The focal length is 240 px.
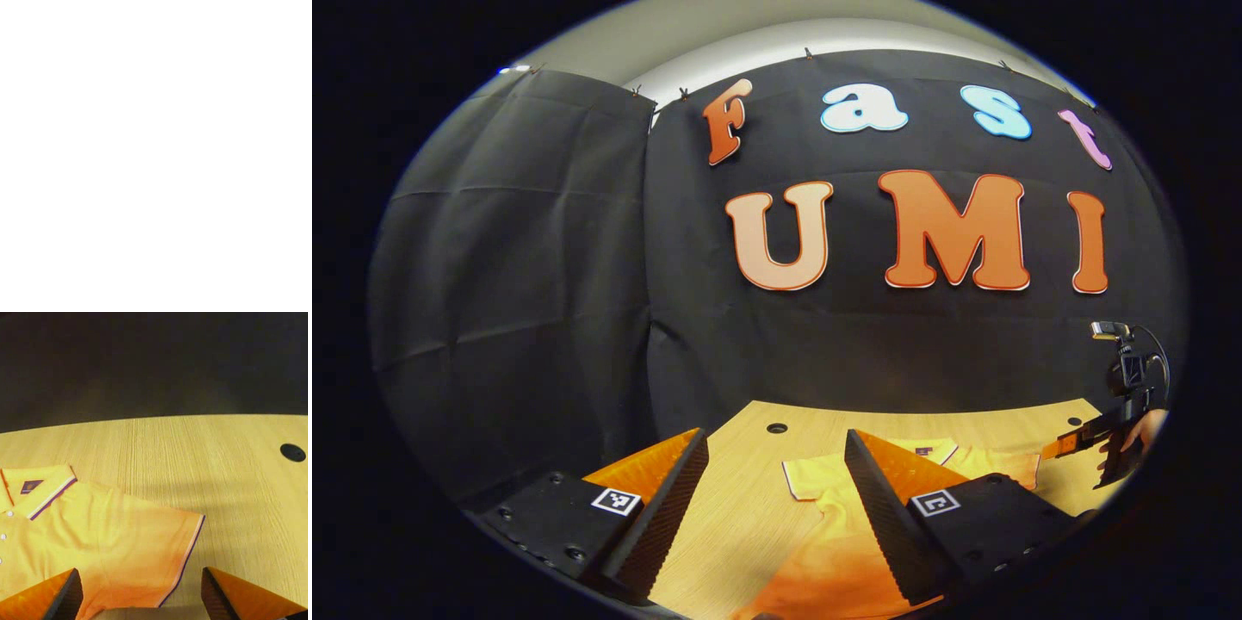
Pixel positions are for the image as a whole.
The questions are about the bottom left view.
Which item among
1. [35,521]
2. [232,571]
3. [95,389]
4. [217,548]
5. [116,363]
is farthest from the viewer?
[95,389]

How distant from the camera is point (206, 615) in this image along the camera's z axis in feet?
0.65

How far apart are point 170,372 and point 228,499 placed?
26.4 centimetres

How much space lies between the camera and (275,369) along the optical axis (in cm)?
37.5

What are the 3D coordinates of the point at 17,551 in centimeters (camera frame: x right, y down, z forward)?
(-17.9, 13.0, 25.8)

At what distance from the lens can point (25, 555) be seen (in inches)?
10.04

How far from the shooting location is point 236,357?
362 millimetres

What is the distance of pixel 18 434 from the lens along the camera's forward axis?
1.590 feet

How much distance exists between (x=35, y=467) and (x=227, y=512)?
0.33 meters

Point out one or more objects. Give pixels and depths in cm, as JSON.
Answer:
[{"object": "worktop", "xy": [291, 532], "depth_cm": 26.3}]

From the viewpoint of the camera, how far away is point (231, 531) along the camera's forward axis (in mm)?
277

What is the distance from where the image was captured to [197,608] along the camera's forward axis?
0.20 meters

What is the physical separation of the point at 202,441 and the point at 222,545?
0.730 feet

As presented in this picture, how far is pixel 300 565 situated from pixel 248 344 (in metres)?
0.39

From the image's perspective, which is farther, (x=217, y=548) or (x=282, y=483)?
(x=282, y=483)

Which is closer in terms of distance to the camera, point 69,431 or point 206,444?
point 206,444

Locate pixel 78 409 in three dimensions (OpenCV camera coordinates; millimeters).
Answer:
(-155, -133, 460)

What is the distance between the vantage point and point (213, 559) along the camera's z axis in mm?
250
